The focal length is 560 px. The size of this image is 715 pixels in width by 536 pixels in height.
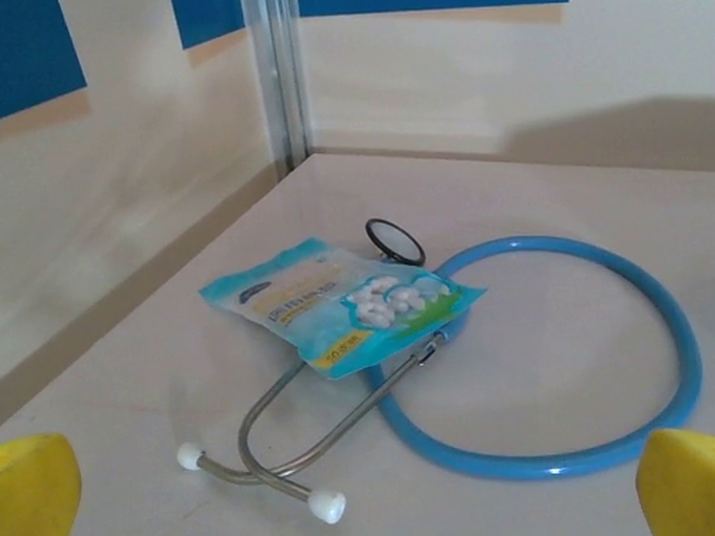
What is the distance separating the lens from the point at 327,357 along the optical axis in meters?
0.256

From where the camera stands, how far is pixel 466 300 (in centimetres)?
27.4

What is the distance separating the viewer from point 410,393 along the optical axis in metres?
0.276

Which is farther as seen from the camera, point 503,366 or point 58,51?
point 58,51

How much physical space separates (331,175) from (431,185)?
0.322 ft

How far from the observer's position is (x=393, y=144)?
575mm

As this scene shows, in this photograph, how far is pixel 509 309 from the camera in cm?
32.4

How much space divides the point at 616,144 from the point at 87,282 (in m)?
0.450

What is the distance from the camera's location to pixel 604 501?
0.217 m

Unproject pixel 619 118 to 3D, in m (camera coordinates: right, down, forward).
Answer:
(0.228, -0.130, 0.486)

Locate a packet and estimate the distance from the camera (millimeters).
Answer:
[339,303], 288 millimeters

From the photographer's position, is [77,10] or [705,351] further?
[77,10]

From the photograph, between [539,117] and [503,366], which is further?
[539,117]

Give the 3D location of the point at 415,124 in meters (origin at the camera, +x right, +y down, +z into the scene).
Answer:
(0.058, -0.143, 0.555)

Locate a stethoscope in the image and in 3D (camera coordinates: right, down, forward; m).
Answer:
[678, 339], at (0.161, 0.036, 0.283)

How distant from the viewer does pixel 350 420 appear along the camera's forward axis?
257 mm

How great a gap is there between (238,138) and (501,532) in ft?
1.411

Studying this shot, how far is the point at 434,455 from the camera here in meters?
0.237

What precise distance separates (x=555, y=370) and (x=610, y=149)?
302 mm
